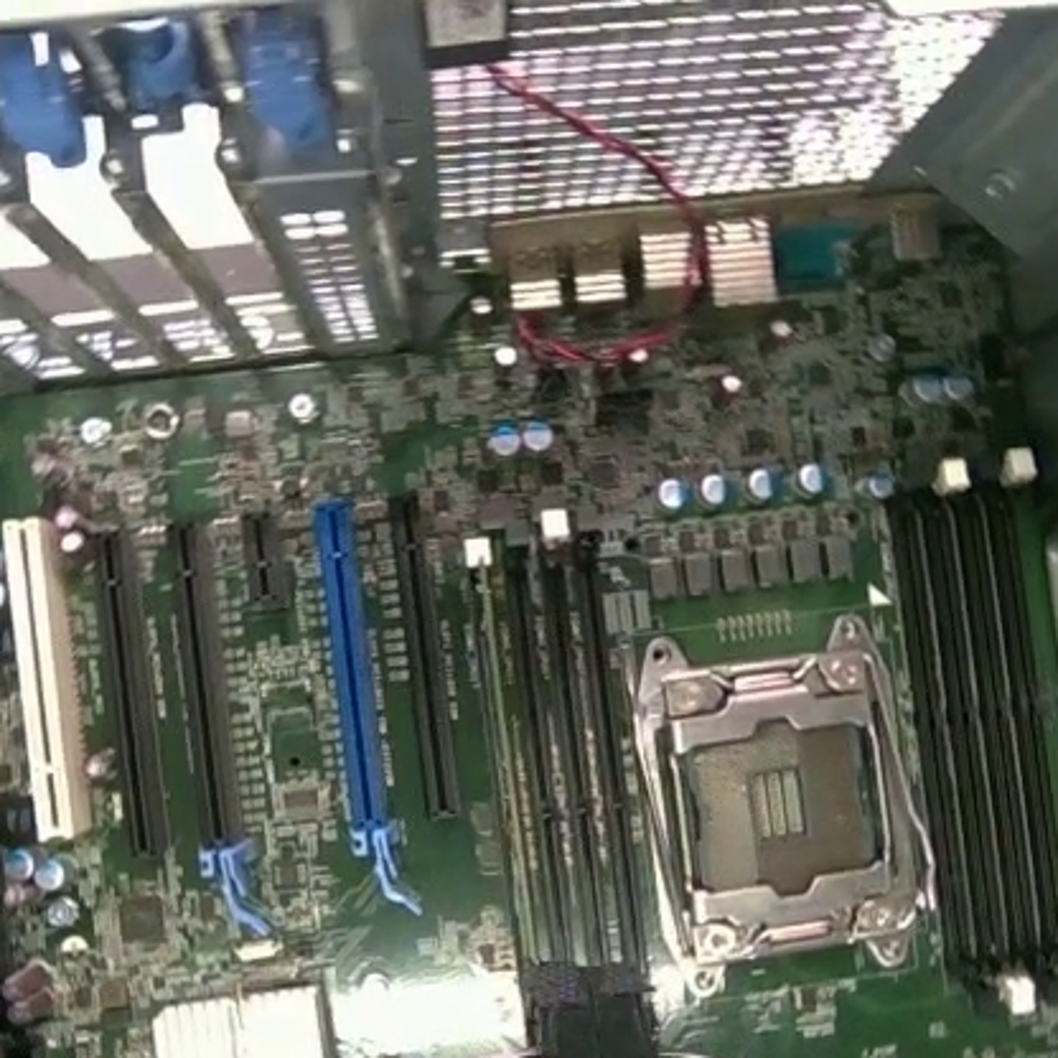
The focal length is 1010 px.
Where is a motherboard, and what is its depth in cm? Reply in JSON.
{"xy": [390, 693], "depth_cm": 28.7}
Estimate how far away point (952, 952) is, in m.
0.291
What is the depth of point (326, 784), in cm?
28.4
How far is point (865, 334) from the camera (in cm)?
30.0
